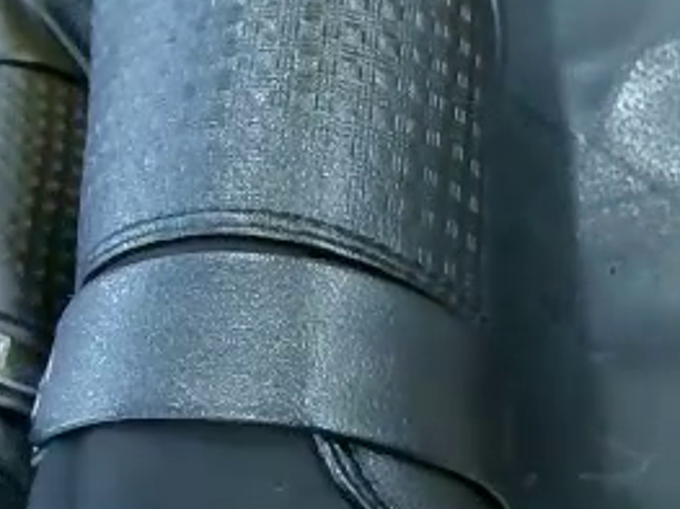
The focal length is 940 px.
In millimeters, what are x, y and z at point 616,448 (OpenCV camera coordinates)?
(66, 47, 216)

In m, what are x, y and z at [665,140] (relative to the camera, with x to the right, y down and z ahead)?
(0.076, -0.028, 0.211)

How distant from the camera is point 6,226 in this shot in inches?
8.67

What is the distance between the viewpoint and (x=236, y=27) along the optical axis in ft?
0.47

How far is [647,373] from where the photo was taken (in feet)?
0.70

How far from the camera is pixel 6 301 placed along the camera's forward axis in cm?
20.9

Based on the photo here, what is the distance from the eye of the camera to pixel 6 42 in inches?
9.84

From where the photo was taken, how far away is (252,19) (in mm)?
145

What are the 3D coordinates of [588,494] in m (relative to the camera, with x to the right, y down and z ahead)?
(0.060, 0.059, 0.219)

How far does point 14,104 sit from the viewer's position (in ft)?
0.79

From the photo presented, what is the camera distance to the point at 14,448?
0.19 meters

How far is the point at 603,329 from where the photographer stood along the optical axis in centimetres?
21.8
